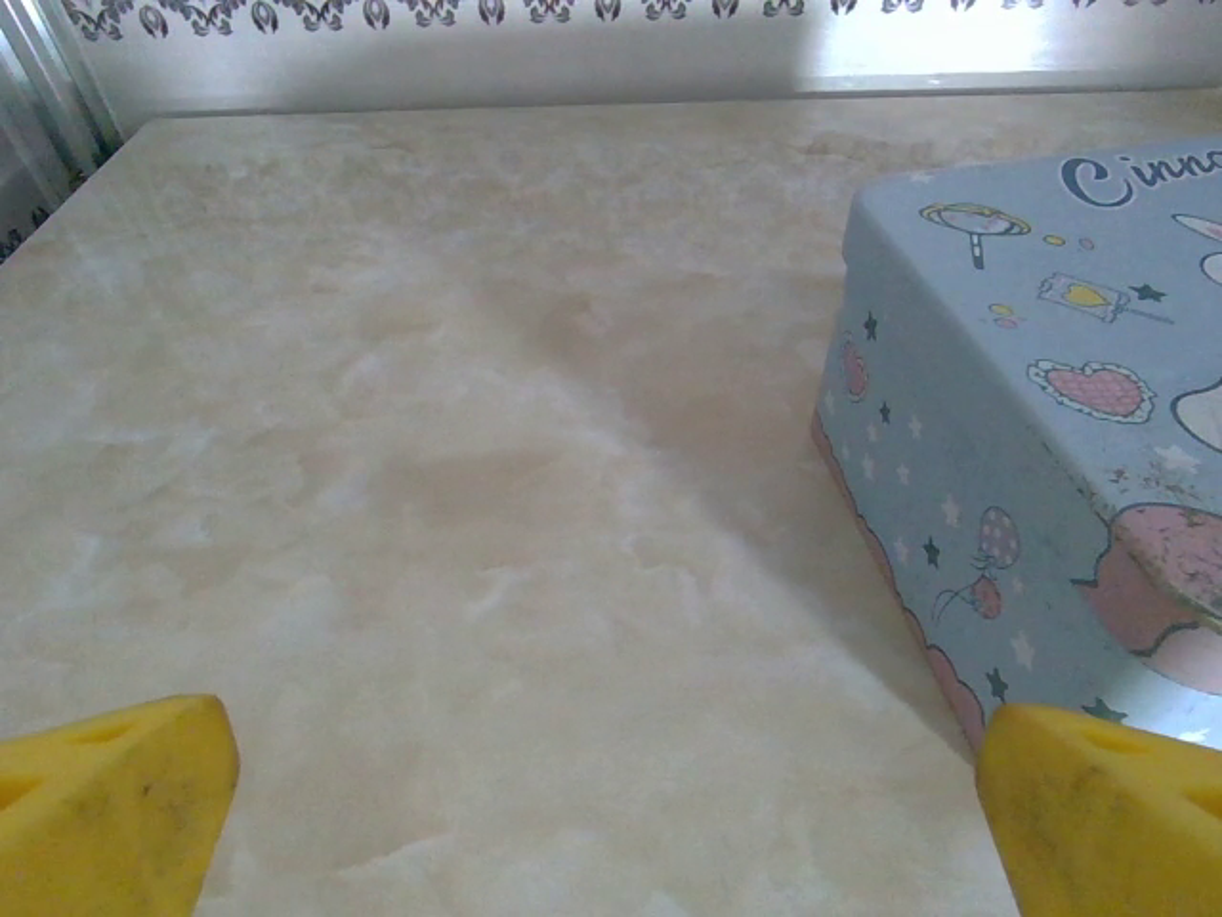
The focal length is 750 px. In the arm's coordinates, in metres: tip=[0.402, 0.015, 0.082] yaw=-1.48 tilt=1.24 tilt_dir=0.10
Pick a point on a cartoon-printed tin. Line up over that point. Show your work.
Cartoon-printed tin: at (1016, 428)
Spot straight below the gripper: (606, 903)
Offset right in the image ≈ 0.070 m
Offset up in the image ≈ 0.053 m
Image right, in the arm's axes = (cos(yaw), sin(yaw)) = (cos(-1.48), sin(-1.48)) = (0.091, -0.996)
Image up, in the arm's axes = (-sin(yaw), cos(yaw)) = (0.996, 0.091)
Move = offset right * image right + offset up * image up = 0.070 * (0.091, -0.996) + 0.053 * (0.996, 0.091) = (0.059, -0.065) m
Target = tip + move = (0.402, 0.015) + (0.059, -0.065) = (0.461, -0.050) m
Length of the move = sqrt(0.059^2 + (-0.065)^2) = 0.088 m
Lined up before moving (within 0.02 m)? 0.088 >= 0.02, so no
